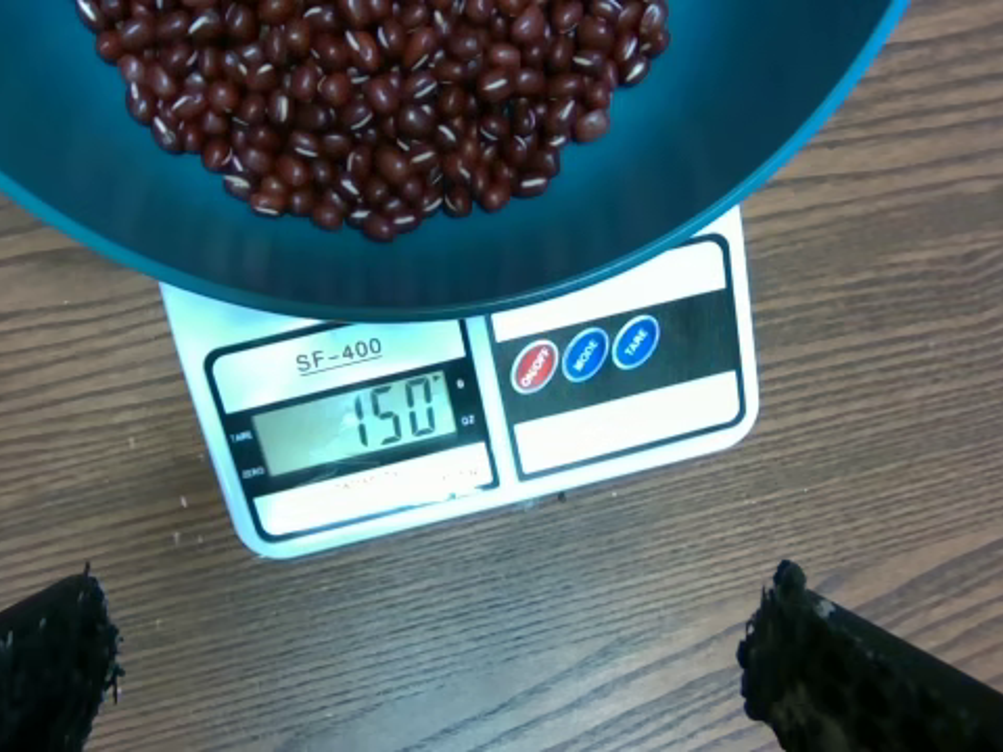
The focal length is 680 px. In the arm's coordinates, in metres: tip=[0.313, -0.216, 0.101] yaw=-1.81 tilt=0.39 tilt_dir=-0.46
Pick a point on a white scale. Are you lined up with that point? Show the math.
White scale: at (389, 427)
Going straight down, the gripper lands at: (412, 473)
Error right in the image ≈ -0.006 m
Error up in the image ≈ 0.014 m
Image right, in the arm's axes = (cos(yaw), sin(yaw)) = (cos(-1.81), sin(-1.81)) = (-0.237, -0.972)
Image up, in the arm's axes = (-sin(yaw), cos(yaw)) = (0.972, -0.237)
Move = error right * image right + error up * image up = -0.006 * (-0.237, -0.972) + 0.014 * (0.972, -0.237) = (0.015, 0.003) m
Target = tip + move = (0.313, -0.216) + (0.015, 0.003) = (0.328, -0.213) m
Length of the move = sqrt(0.015^2 + 0.003^2) = 0.015 m
Lined up (within 0.02 m)? 0.015 < 0.02, so yes
